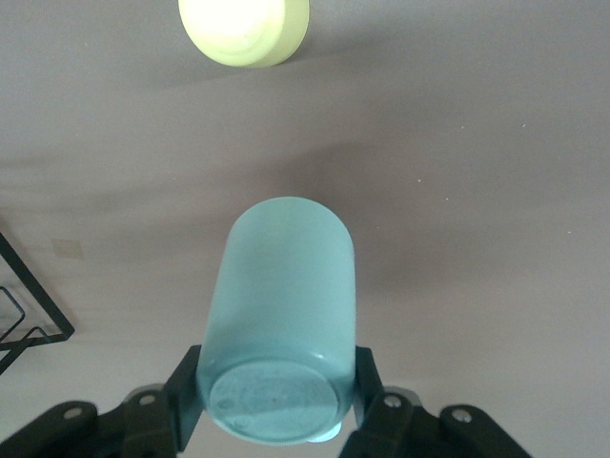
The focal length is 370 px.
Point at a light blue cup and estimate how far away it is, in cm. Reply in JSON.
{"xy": [276, 367], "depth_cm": 11.9}
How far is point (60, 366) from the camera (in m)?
0.471
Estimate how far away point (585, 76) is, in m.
0.275
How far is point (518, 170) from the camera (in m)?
0.314
